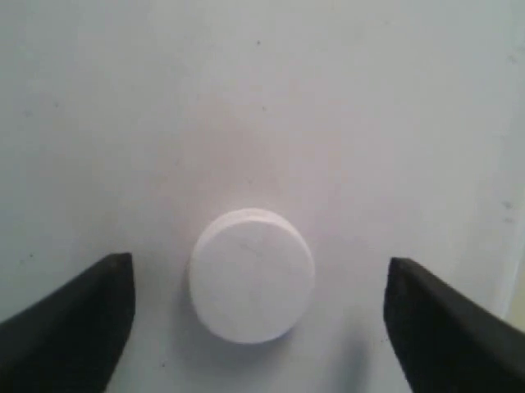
**Question:** For a two-finger grasp, how wide is the white bottle cap seen at (252,277)? A rough figure will do.
**Answer:** It's about 39mm across.

**Question:** distance camera the white bottle cap seen at (252,277)
A rough figure will do.
**Answer:** Close to 123mm.

**Question:** The white tray seen at (247,98) is how far from the camera? A rough figure will do.
**Answer:** It's about 128mm away.

